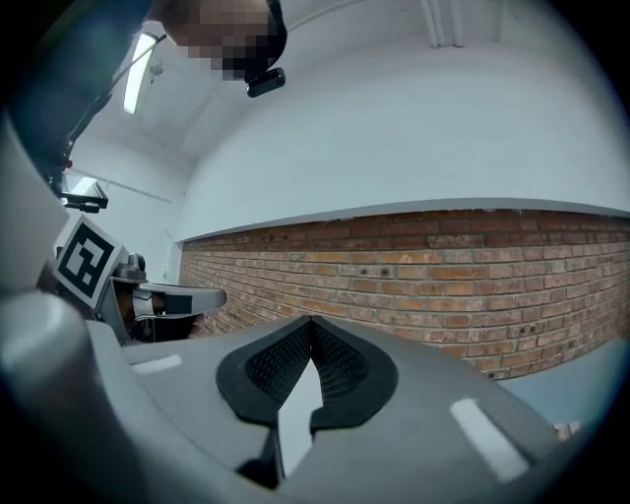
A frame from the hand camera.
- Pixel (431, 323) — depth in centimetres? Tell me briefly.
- 41.6 cm.
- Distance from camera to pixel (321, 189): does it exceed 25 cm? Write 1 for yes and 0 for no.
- 1
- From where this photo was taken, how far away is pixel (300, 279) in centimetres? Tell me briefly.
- Estimated at 72.2 cm.
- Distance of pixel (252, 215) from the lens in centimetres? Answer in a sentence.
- I'd estimate 79.3 cm.
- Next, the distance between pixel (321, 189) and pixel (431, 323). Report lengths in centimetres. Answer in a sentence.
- It comes to 66.3 cm.
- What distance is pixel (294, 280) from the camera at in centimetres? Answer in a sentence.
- I'd estimate 73.9 cm.
